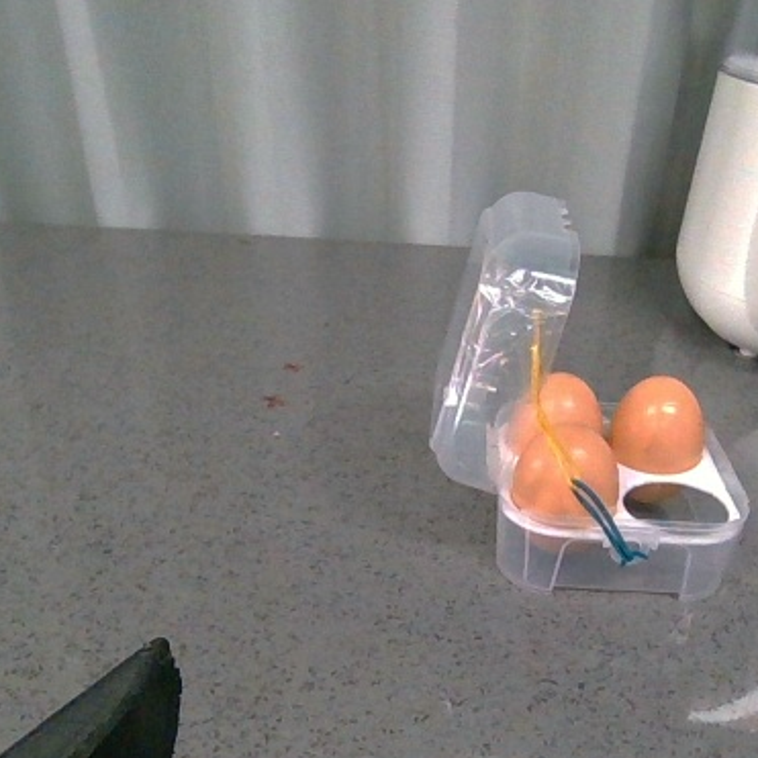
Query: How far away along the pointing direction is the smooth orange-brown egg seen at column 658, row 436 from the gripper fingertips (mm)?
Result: ~237 mm
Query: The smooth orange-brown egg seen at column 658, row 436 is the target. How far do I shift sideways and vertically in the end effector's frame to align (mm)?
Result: 86 mm right and 82 mm down
